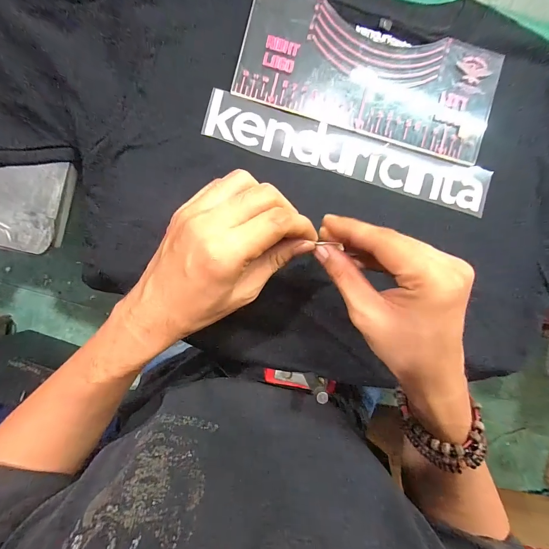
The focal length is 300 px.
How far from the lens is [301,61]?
0.292 meters

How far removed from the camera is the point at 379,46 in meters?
0.300

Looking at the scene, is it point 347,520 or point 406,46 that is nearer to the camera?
point 347,520

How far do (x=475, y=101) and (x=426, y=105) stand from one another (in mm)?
53

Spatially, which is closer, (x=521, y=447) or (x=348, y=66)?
(x=348, y=66)

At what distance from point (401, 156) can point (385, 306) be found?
0.606 ft

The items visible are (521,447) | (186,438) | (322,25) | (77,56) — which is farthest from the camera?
(521,447)

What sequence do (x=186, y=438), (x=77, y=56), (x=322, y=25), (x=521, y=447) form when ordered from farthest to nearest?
(x=521, y=447) → (x=322, y=25) → (x=77, y=56) → (x=186, y=438)

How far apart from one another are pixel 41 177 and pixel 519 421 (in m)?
1.675

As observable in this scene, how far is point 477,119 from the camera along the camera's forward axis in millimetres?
306

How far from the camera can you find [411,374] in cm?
20.8

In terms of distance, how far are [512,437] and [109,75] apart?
1713 mm

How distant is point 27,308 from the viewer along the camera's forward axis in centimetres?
115.0

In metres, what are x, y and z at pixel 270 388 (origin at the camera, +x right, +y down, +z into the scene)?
(-0.004, 0.124, 0.321)

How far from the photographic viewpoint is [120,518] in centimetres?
17.0

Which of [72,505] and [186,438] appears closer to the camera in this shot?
[72,505]

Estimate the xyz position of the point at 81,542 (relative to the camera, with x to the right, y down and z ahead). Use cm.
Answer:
(-10.4, 14.4, 16.0)

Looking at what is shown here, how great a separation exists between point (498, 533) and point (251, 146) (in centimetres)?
44.3

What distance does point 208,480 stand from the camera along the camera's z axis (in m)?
0.198

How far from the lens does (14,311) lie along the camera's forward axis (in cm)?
114.7

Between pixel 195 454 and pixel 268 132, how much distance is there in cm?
28.6

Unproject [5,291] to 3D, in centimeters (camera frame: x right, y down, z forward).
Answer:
(-102.7, 6.6, 113.5)

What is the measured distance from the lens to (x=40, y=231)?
0.936 feet
